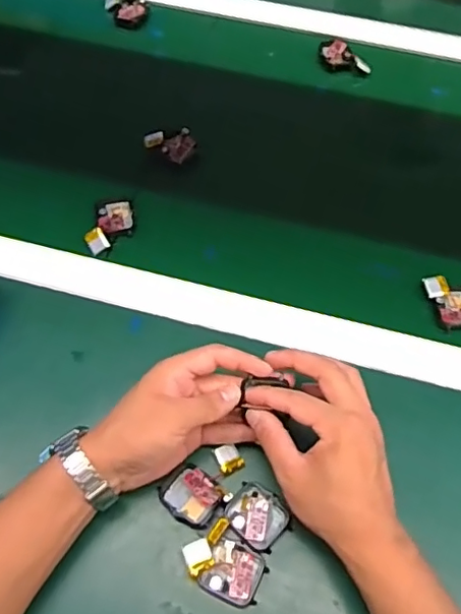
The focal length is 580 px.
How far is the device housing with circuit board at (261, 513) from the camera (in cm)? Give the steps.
Edge pixels: (232, 497), (283, 533)
Real size ~ 4.7 cm
Apparent size = sqrt((283 - 232)**2 + (533 - 497)**2) = 62 px
Distance from the camera = focal length * real size / apparent size = 580 * 4.7 / 62 = 44.0 cm
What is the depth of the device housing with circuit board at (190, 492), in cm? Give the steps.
Edge pixels: (163, 480), (211, 519)
Real size ~ 4.8 cm
Apparent size = sqrt((211 - 163)**2 + (519 - 480)**2) = 62 px
Distance from the camera = focal length * real size / apparent size = 580 * 4.8 / 62 = 44.9 cm
